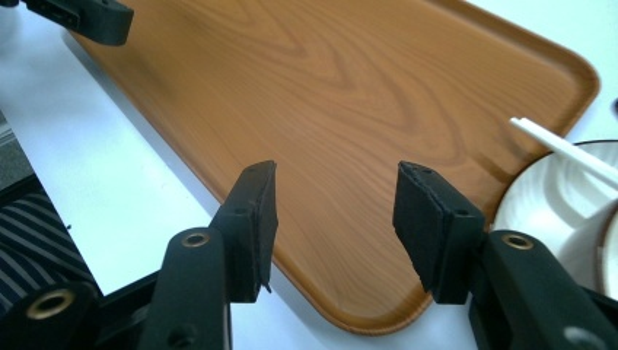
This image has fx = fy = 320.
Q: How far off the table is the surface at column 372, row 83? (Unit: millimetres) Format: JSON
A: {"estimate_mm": 0}
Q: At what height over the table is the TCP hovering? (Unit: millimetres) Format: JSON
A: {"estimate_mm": 70}
